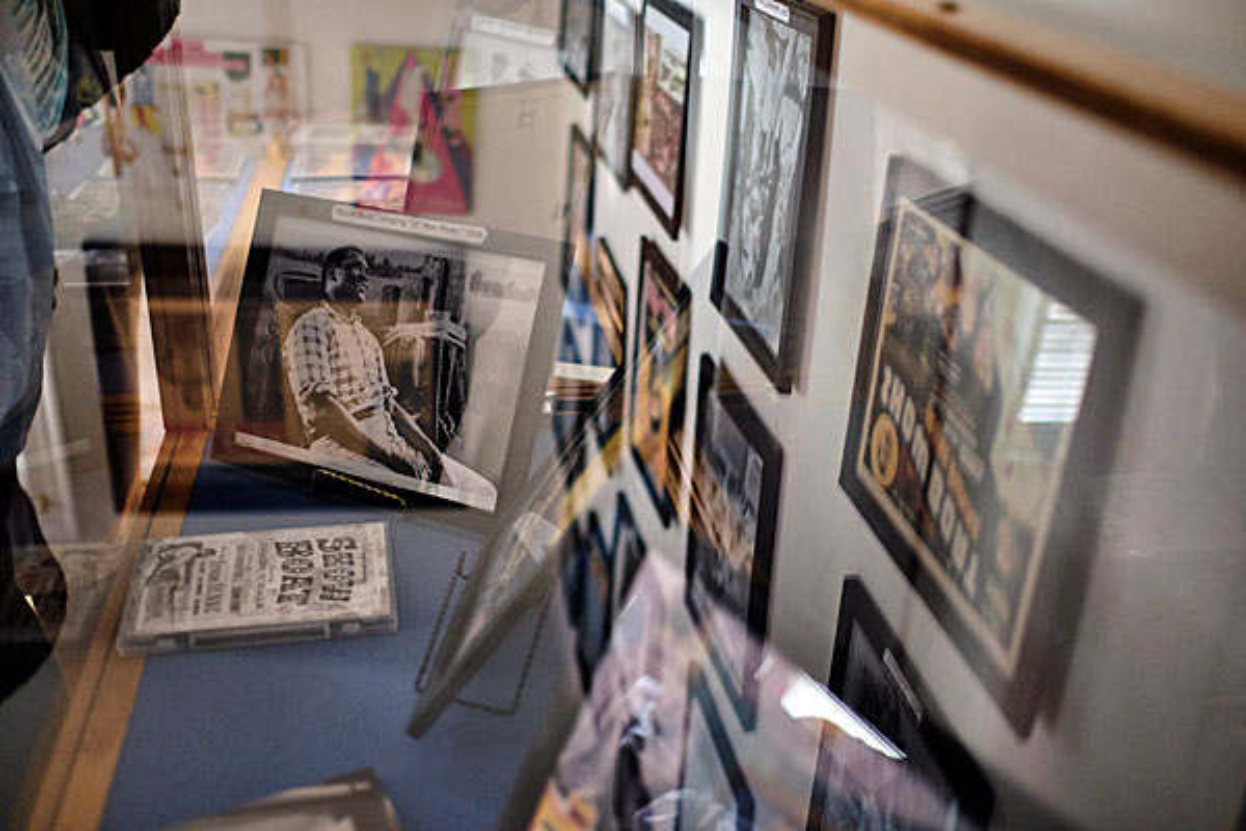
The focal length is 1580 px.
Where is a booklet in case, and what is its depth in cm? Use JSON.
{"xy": [258, 588], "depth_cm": 106.9}
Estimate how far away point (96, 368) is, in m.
1.21
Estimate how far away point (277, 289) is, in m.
1.12
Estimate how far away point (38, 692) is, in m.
1.05
